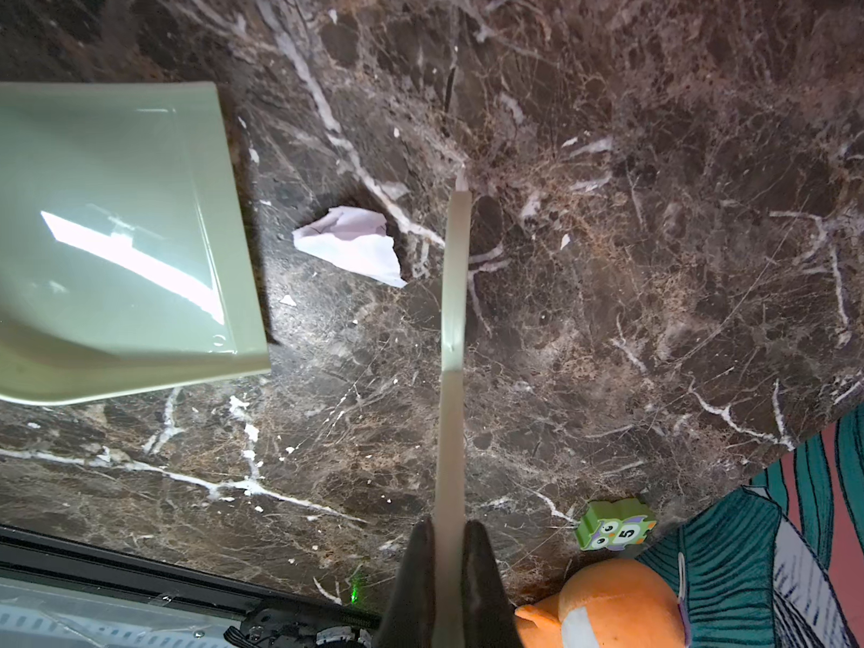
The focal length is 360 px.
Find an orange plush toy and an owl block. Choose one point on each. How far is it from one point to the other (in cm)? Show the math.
Orange plush toy: pixel (615, 606), depth: about 34.5 cm
Owl block: pixel (615, 525), depth: about 34.9 cm
Offset across the image: about 7.1 cm
Depth offset = 34.9 - 34.5 = 0.4 cm
Distance = sqrt(offset across the image^2 + depth offset^2) = sqrt(7.1^2 + 0.4^2) = 7.1 cm
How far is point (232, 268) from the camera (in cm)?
19.3
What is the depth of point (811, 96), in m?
0.197
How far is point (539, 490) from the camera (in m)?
0.333
